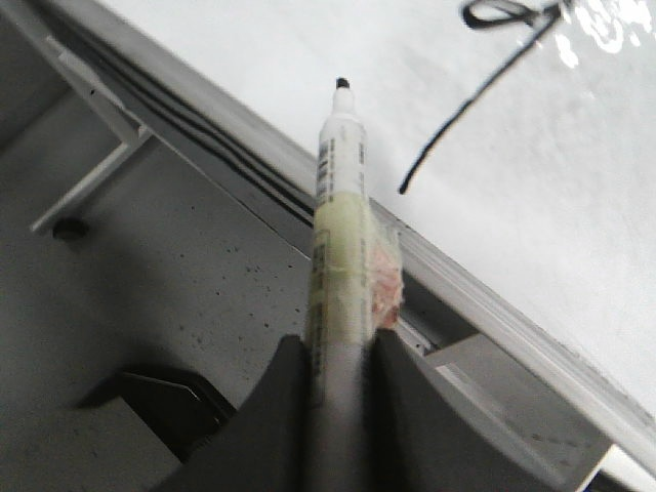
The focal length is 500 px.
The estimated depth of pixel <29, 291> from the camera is 111 centimeters.
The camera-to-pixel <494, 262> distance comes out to 23 centimeters.
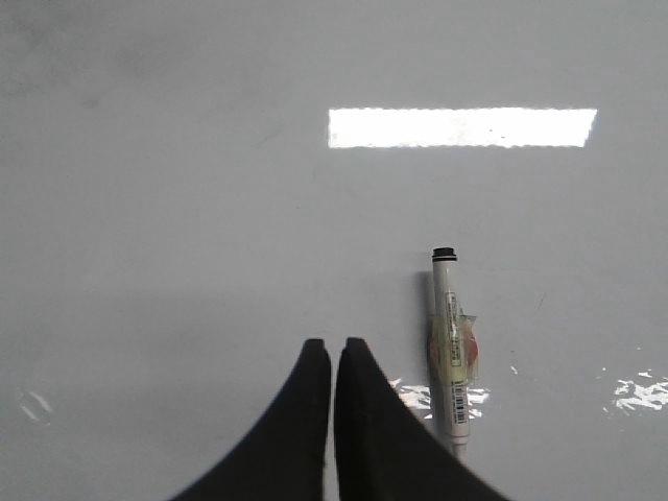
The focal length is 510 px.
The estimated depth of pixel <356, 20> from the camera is 38 centimeters.
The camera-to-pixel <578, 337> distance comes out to 35 centimeters.
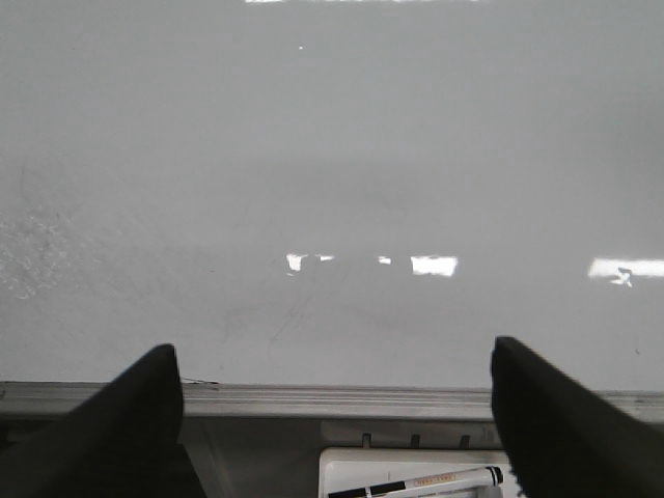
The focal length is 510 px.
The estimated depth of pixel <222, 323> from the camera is 31 centimeters.
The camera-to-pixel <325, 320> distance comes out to 31 centimeters.
